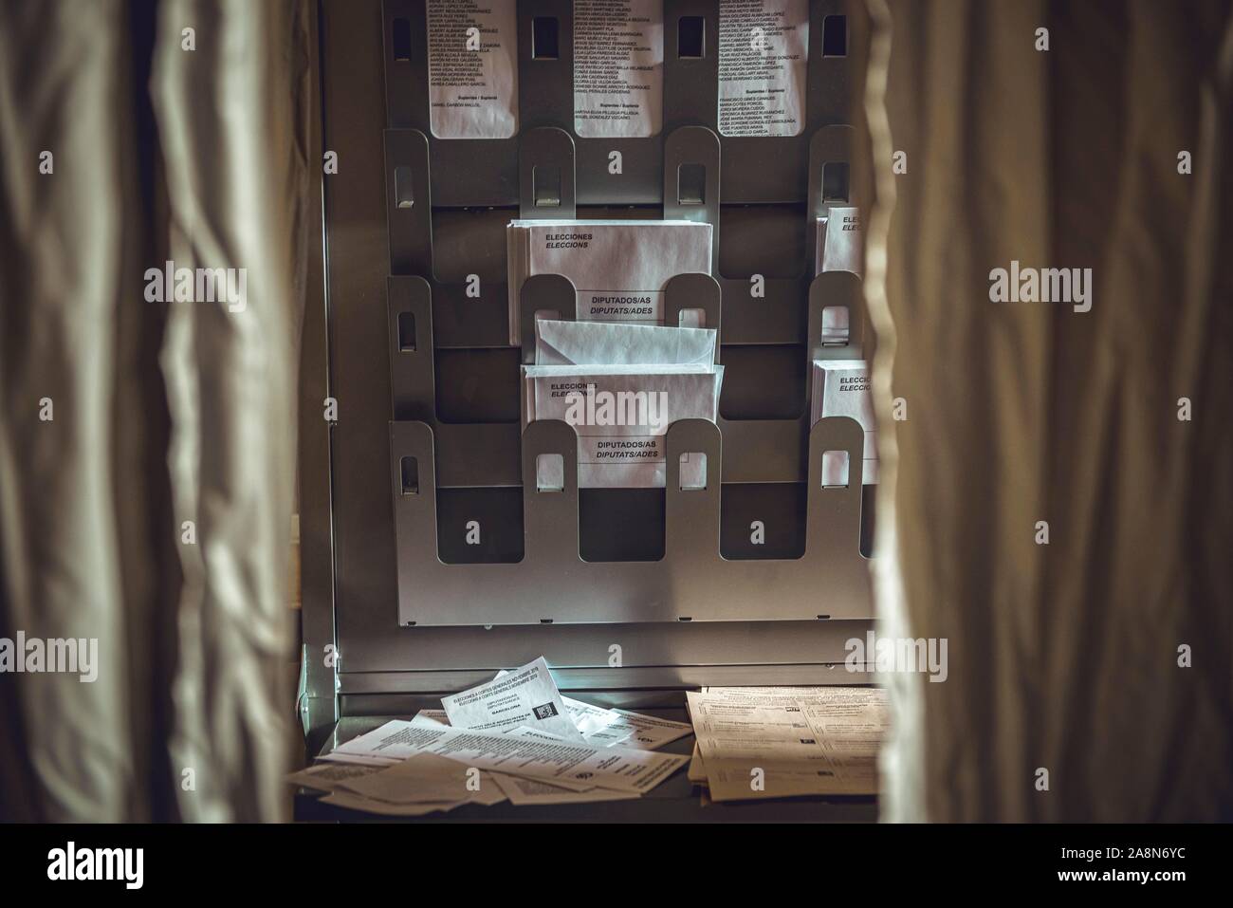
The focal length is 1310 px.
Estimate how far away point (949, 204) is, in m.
0.78
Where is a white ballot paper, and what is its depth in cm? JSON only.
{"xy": [521, 754], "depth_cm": 99.7}
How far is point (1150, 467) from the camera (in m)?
0.80
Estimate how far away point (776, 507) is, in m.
1.09
